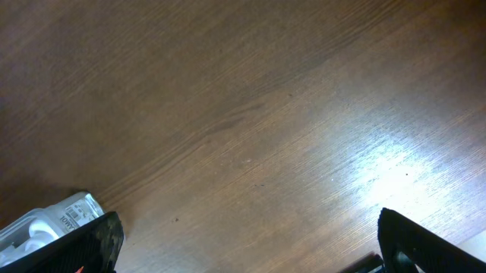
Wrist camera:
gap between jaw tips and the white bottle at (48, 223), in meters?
0.326 meters

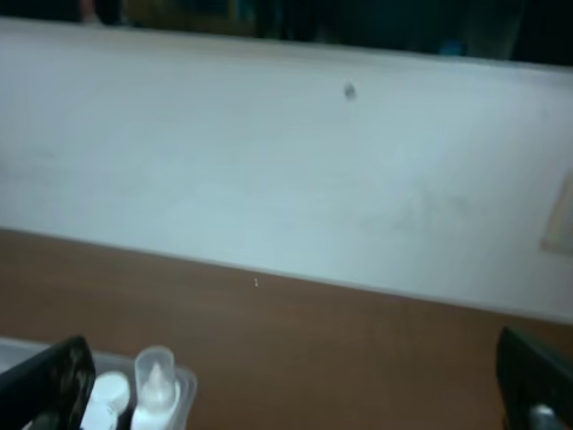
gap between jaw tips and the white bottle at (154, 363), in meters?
0.249 meters

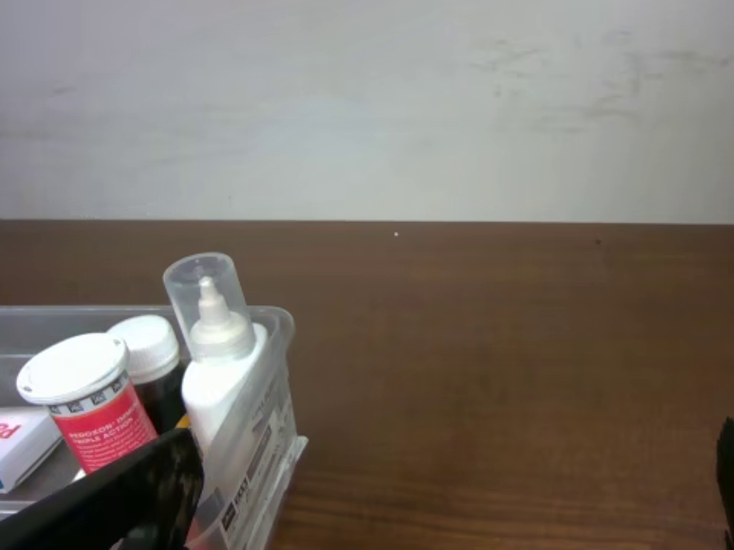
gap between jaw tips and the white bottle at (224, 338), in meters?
0.167 meters

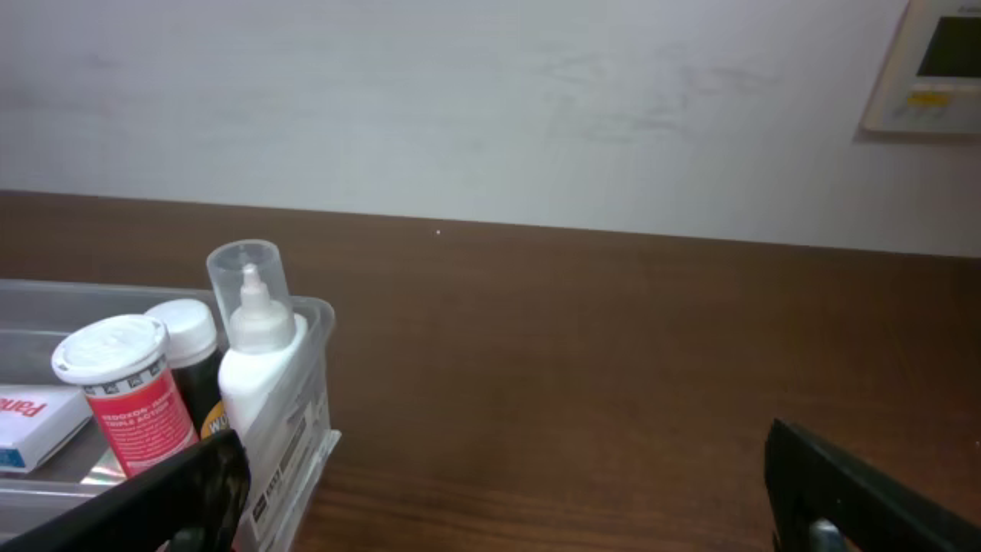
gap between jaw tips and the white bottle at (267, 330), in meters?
0.167 meters

